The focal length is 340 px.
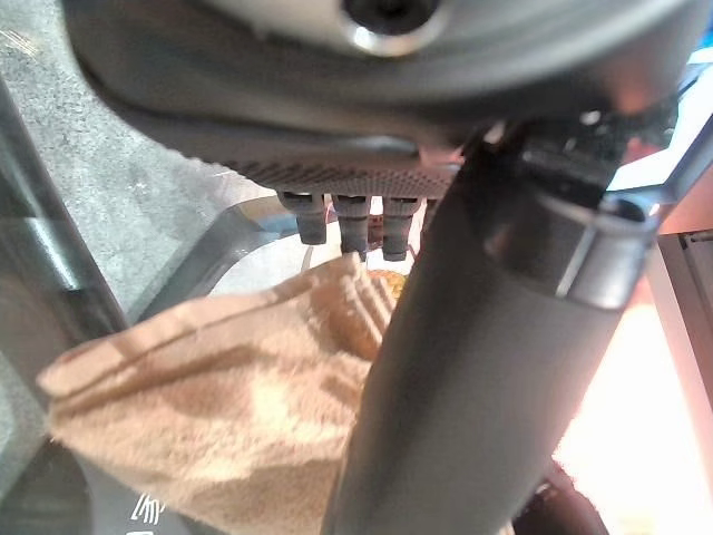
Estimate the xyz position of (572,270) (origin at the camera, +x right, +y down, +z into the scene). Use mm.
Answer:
(31, -1, 53)

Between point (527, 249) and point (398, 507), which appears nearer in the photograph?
point (527, 249)

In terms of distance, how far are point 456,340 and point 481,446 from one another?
0.073ft

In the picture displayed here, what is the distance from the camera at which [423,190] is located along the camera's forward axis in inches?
3.21

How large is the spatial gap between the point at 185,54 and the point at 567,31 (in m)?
0.048

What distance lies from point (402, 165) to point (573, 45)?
30mm

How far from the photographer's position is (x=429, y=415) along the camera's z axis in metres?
0.066

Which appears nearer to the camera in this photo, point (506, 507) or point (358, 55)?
point (358, 55)

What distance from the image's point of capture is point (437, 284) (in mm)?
63

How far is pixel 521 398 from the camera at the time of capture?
2.39 inches

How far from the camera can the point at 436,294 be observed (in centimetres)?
6.3

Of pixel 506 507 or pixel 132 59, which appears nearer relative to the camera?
pixel 132 59

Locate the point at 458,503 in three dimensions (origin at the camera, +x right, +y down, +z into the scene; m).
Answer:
(0.018, 0.047, 0.071)

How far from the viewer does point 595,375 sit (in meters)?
0.063

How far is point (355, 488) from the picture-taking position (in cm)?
8.2

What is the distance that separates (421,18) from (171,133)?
0.045 meters

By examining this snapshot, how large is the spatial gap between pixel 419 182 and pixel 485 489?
66 mm

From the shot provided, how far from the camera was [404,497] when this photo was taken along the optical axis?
0.073 m

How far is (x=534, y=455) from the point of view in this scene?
6.6 centimetres

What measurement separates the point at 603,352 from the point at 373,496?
5.7 centimetres

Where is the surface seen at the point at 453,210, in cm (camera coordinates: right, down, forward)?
(1.5, -1.3, 6.2)
